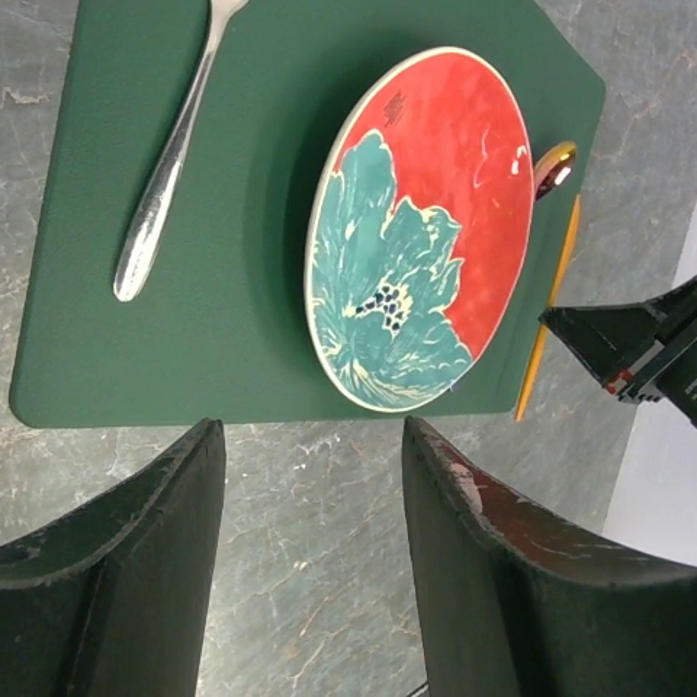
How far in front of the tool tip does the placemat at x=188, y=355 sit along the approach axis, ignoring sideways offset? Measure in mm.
115 millimeters

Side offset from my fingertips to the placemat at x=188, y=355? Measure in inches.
Left by 2.4 inches

